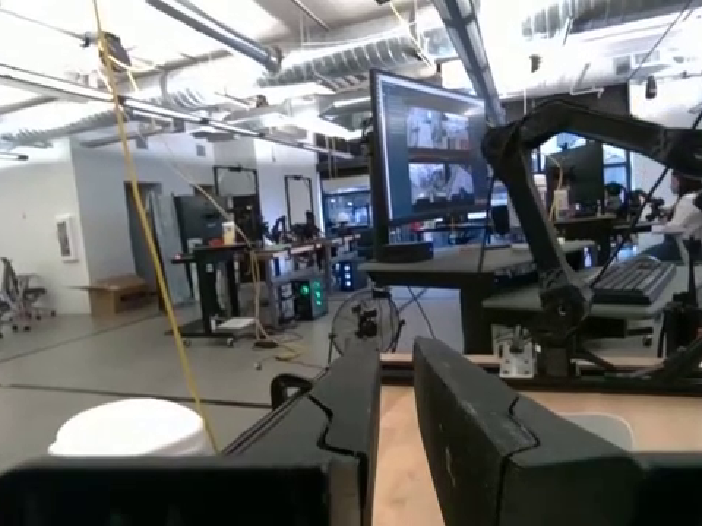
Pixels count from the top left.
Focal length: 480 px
Prompt: is pixel <432, 424> closer than 0.04 m to the camera
Answer yes or no.
Response: No.

Prompt: Checking: how far is pixel <509, 278> from my camera right now? Report lengths in m.
Response: 1.16 m.

Prompt: How far away does pixel <196, 135> sit from the point where this was shot? Report lengths in m.
Response: 5.67 m.

